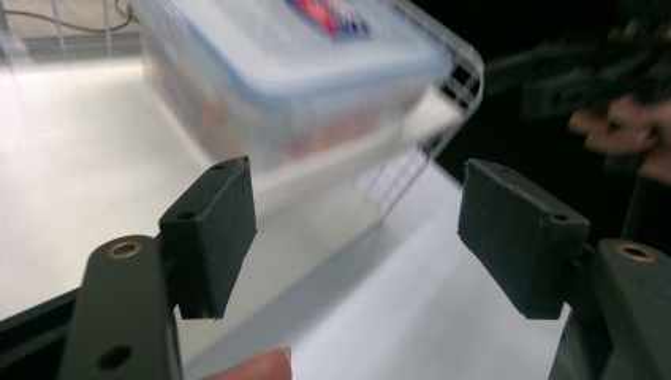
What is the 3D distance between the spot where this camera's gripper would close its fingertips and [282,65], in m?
0.085

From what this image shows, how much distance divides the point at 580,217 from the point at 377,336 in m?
0.355

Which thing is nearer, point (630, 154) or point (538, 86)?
point (538, 86)

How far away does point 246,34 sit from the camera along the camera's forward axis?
16.6 cm

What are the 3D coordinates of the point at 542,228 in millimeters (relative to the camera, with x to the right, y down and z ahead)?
(46, 9, 75)

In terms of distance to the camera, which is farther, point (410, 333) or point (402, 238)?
point (402, 238)

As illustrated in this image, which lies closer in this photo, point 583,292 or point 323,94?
point 583,292

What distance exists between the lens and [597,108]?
249mm

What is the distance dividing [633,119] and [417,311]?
0.302 m

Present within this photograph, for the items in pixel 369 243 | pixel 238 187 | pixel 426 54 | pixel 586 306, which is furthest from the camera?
pixel 369 243

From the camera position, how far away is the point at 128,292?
0.059 m

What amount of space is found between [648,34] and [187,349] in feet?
1.439

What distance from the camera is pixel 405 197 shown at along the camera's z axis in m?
0.567

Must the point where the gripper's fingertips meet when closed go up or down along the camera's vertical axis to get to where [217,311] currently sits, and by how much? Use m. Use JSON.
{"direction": "down", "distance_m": 0.026}

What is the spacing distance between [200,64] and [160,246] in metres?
0.112

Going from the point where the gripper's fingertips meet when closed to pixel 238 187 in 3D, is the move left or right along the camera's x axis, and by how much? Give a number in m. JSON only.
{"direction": "left", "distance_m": 0.037}

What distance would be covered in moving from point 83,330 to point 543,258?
0.089 meters

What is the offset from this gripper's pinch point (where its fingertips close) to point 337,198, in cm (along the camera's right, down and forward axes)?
(-0.7, 1.0, 37.3)

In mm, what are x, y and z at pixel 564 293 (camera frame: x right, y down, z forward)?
(52, 24, 78)

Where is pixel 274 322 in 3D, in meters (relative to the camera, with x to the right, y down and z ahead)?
(-0.063, 0.137, 0.356)

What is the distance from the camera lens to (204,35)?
15.5 centimetres

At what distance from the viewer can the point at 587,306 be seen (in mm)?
70

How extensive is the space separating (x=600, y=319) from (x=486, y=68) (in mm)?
256

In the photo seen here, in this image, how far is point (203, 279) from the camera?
0.251ft

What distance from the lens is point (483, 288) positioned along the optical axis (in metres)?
0.503

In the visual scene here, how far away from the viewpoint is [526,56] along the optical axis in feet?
0.919

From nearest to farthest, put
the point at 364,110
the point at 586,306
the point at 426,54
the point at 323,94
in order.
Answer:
the point at 586,306, the point at 323,94, the point at 364,110, the point at 426,54
